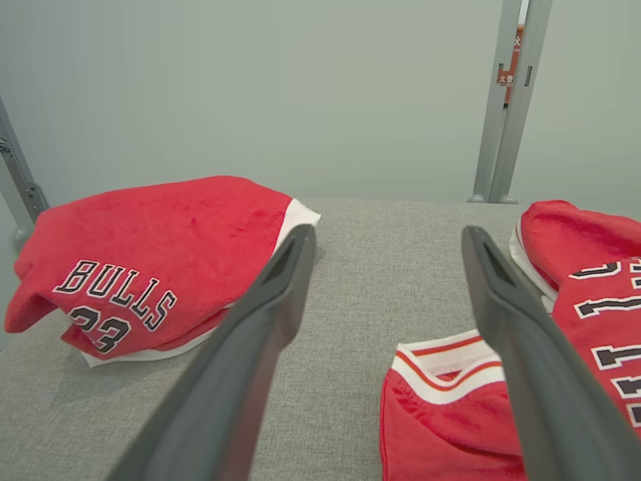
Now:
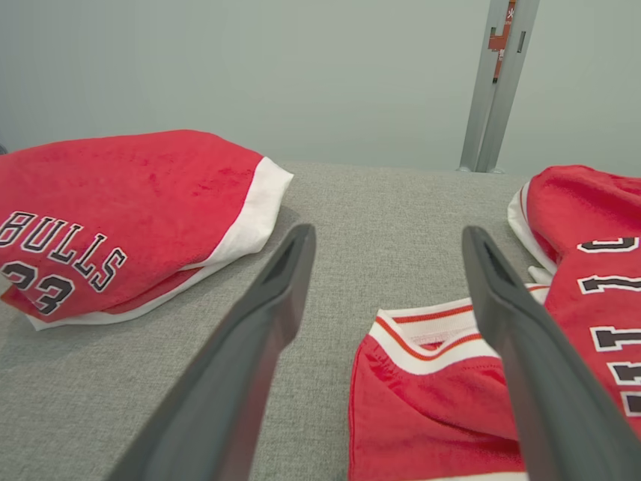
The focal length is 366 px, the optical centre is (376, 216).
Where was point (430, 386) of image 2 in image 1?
[454, 414]
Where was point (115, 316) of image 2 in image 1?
[164, 353]
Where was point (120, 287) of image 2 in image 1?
[170, 326]
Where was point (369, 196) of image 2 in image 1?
[390, 232]
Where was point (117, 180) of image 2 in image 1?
[163, 226]
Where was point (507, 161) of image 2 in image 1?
[519, 191]
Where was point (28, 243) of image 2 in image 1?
[93, 289]
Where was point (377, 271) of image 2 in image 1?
[401, 306]
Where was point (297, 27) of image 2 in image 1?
[315, 70]
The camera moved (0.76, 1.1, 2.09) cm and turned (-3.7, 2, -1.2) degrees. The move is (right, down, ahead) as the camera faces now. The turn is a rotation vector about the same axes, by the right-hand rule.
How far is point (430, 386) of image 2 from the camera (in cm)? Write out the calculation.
Match in image 1: (454, 414)
Lens distortion: small
Corrected for the turn = (454, 414) rotated by (3.7, -2, 1.2) degrees = (435, 385)
Parallax in x = 435 - 430 = 5 px, too small to triangulate
Estimated depth ≈ 17.2 cm
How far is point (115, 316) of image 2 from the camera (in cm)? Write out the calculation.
Match in image 1: (164, 353)
Lens distortion: small
Corrected for the turn = (164, 353) rotated by (3.7, -2, 1.2) degrees = (149, 325)
Parallax in x = 149 - 115 = 34 px
Pixels from centre = 149 - 376 = -227 px
Depth = (focal length · move right - pixels from centre · move ahead) / parallax = (366 · 0.76 - (-227) · 2.09) / 34 = (278.16 - (-474.43)) / 34 = 752.59 / 34 = 22.1 cm
